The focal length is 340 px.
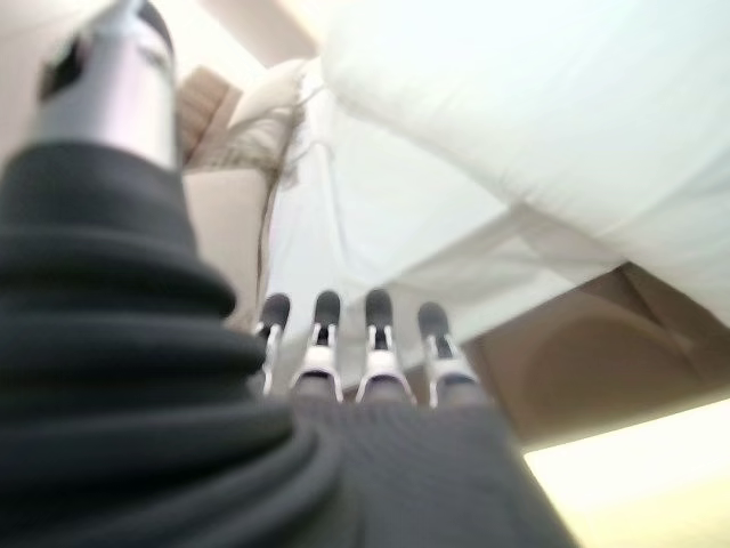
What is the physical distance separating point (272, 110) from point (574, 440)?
128.9 centimetres

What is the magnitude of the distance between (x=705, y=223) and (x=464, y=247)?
22.8 centimetres

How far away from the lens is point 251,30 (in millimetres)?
2575

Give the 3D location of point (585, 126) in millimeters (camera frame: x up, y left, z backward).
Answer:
(148, -249, -340)

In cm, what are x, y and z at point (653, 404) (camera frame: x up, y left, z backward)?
(-15.3, -36.9, -39.1)

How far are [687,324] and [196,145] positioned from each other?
1.58 m

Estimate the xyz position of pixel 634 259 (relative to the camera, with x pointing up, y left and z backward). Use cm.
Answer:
(1.4, -29.2, -33.2)

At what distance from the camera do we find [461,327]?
54.4cm

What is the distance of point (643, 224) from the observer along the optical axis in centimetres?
31.2

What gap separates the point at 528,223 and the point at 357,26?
59.2 centimetres

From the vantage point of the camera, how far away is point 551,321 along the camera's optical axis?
1.581 feet

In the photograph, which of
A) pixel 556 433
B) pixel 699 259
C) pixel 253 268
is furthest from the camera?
pixel 253 268

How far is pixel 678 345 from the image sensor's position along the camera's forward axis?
0.38 meters

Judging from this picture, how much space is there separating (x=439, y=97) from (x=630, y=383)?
441 mm

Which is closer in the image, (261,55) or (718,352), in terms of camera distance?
(718,352)

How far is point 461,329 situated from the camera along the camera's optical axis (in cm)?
54.6

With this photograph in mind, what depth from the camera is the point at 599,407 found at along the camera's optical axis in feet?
1.38

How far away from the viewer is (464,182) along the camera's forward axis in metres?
0.49

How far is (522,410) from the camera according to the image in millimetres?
474

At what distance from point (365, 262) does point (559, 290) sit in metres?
0.28

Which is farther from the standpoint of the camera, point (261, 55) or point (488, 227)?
point (261, 55)

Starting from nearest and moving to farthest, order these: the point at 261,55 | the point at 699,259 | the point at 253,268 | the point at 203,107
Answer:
the point at 699,259 → the point at 253,268 → the point at 203,107 → the point at 261,55

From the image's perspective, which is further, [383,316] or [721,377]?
[721,377]
